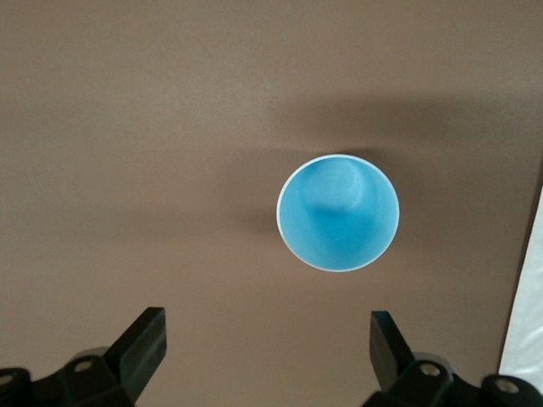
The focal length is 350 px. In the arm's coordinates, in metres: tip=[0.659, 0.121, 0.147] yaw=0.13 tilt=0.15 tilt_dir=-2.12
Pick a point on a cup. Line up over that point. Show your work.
Cup: pixel (338, 212)
Spot straight below the gripper: (294, 231)
Offset right in the picture ≈ 0.038 m
Offset up in the picture ≈ 0.018 m
Picture right, in the arm's axes = (cos(yaw), sin(yaw)) = (cos(0.13), sin(0.13)) = (0.992, 0.130)
Picture up, in the arm's axes = (-sin(yaw), cos(yaw)) = (-0.130, 0.992)
Move = offset right · picture right + offset up · picture up = 0.038 · (0.992, 0.130) + 0.018 · (-0.130, 0.992) = (0.035, 0.023) m
Target = tip + move = (0.659, 0.121) + (0.035, 0.023) = (0.694, 0.144) m
Distance to move = √(0.035² + 0.023²) = 0.042 m
Lined up already (within 0.02 m)? 0.042 ≥ 0.02, so no
